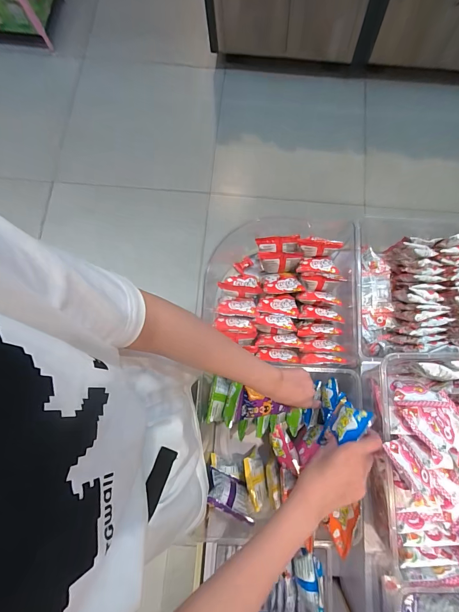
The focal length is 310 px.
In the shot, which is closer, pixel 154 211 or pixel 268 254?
pixel 268 254

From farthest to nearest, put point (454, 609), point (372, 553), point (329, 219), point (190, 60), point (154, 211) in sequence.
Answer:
1. point (190, 60)
2. point (154, 211)
3. point (329, 219)
4. point (372, 553)
5. point (454, 609)

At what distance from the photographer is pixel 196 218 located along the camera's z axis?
188.4 centimetres

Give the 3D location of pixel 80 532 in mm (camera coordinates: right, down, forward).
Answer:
(-97, 152, 208)

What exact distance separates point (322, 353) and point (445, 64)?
2.090m

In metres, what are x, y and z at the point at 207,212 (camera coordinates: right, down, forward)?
(-0.105, -0.523, 1.853)

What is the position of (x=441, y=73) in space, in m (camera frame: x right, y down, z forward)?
(1.220, -1.315, 1.754)

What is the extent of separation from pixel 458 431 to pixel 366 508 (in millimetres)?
223

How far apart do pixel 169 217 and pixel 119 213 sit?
0.288 metres

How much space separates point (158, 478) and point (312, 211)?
1.645 m

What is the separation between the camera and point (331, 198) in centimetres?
184.7

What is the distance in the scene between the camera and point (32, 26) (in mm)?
2138

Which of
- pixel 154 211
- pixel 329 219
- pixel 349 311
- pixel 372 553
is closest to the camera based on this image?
pixel 372 553

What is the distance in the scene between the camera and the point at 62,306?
261 millimetres

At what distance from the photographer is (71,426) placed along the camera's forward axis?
22.3cm

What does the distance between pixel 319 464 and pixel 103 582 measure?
10.58 inches

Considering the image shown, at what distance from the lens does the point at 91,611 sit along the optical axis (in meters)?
0.202

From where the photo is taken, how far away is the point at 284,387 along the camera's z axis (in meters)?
0.506

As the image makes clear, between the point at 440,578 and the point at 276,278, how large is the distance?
572 mm

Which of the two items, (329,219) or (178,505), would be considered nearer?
(178,505)

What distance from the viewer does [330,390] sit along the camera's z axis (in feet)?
1.953

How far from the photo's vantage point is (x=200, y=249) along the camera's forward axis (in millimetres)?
1965

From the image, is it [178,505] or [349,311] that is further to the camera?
[349,311]
